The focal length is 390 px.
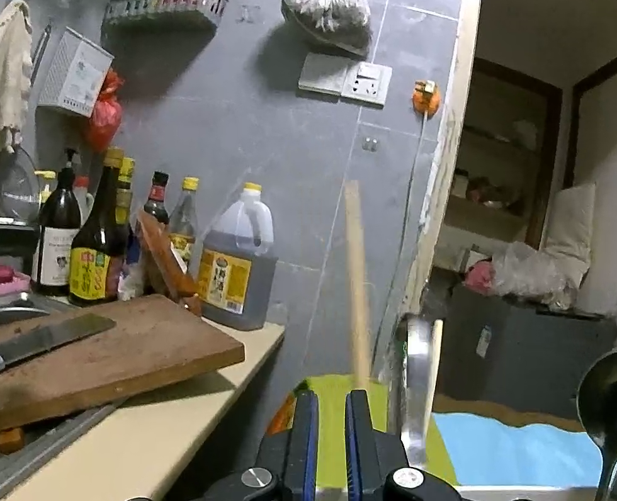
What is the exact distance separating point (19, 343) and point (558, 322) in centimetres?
131.7

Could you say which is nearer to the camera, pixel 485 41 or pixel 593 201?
pixel 593 201

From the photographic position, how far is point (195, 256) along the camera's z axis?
75.5 centimetres

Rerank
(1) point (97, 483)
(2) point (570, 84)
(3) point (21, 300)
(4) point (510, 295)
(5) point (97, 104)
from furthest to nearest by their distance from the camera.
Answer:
1. (2) point (570, 84)
2. (4) point (510, 295)
3. (5) point (97, 104)
4. (3) point (21, 300)
5. (1) point (97, 483)

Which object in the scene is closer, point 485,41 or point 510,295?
point 510,295

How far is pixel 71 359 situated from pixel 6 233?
0.633 ft

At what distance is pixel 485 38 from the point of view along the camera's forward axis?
178.0cm

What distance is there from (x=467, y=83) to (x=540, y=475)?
2.330ft

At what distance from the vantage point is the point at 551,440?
0.372 m

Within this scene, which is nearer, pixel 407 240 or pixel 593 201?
pixel 407 240

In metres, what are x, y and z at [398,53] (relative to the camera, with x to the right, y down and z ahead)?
(0.175, -0.407, 0.699)

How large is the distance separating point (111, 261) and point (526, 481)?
0.653 meters

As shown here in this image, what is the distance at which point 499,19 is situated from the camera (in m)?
1.638

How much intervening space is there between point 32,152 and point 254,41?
499 millimetres

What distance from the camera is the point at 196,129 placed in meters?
0.752

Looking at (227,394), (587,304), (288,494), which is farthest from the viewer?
(587,304)

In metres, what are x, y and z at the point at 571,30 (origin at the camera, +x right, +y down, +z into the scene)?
(1.312, -1.204, 1.411)

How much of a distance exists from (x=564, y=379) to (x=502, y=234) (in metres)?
1.061

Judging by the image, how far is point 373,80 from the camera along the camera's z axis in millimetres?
701

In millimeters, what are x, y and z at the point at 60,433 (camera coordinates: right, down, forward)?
(-207, 140, 242)

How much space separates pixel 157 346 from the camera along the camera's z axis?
0.392 m

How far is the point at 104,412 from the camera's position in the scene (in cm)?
29.3

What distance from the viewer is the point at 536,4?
4.466 ft
